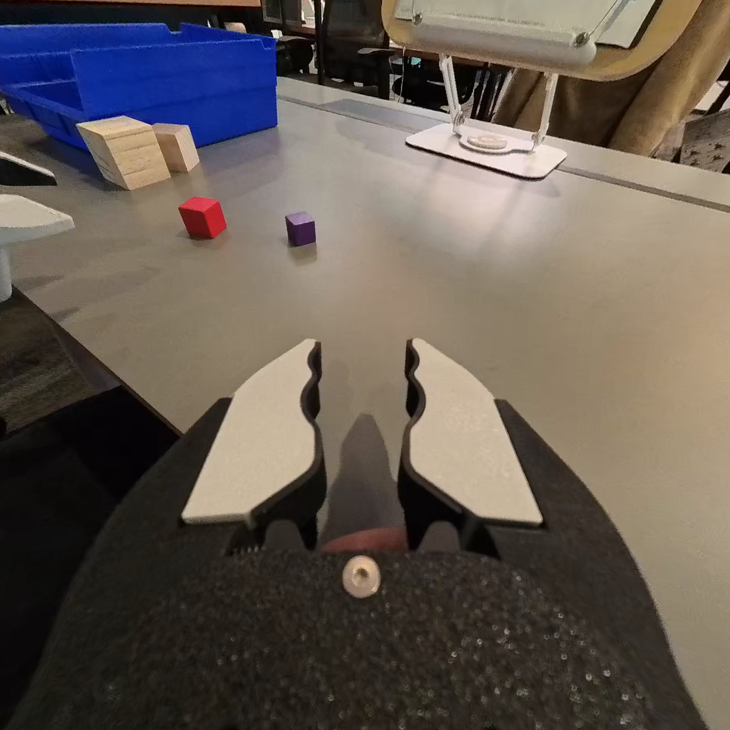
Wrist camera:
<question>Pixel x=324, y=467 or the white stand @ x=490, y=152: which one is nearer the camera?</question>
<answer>pixel x=324, y=467</answer>
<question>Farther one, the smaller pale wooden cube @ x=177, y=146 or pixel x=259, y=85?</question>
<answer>pixel x=259, y=85</answer>
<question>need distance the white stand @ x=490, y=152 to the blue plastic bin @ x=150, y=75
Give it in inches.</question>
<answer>17.7</answer>
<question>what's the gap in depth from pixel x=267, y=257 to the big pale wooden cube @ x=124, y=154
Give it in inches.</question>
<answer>2.0</answer>
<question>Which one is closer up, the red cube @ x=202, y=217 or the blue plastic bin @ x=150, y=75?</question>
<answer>red cube</answer>
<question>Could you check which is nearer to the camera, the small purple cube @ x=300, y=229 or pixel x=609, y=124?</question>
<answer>small purple cube @ x=300, y=229</answer>
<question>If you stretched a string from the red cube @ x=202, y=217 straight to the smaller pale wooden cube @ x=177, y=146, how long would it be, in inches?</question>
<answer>6.7</answer>
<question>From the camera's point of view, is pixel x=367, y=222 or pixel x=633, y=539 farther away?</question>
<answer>pixel x=367, y=222</answer>
